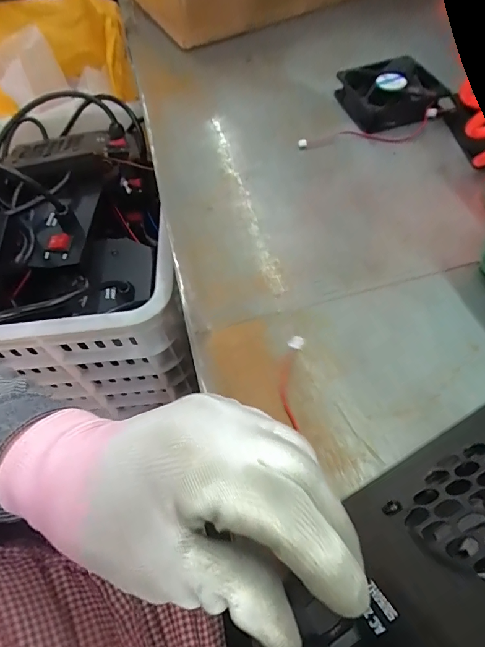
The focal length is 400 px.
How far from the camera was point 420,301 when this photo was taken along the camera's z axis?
1.012ft

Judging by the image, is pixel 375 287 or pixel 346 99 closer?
pixel 375 287

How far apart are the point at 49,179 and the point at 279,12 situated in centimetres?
39.3

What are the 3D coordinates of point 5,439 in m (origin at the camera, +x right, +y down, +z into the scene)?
(-0.113, 0.055, 0.192)

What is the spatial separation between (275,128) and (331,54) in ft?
0.56

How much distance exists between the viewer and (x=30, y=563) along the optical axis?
0.880 ft

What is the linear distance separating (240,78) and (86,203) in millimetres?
265

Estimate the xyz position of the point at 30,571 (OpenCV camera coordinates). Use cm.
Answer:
(-13.9, 16.3, 26.4)

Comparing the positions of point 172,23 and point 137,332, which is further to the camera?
point 172,23

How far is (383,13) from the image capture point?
0.56 m

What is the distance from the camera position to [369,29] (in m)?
0.56

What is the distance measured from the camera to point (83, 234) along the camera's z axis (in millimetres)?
501

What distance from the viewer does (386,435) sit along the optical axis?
0.25m

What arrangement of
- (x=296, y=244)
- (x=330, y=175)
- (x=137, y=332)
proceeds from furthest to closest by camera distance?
(x=137, y=332) → (x=330, y=175) → (x=296, y=244)

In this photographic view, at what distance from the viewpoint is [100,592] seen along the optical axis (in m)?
0.29

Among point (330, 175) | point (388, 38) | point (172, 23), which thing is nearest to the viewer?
point (330, 175)

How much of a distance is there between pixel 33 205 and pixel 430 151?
18.61 inches

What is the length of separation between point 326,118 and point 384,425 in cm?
36.2

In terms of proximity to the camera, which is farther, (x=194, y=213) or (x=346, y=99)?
(x=346, y=99)

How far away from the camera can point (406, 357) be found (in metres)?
0.28

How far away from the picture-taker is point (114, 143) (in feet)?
1.90

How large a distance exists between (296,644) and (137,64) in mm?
689

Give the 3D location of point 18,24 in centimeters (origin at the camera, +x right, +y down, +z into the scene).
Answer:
(-48.4, -64.6, 87.2)
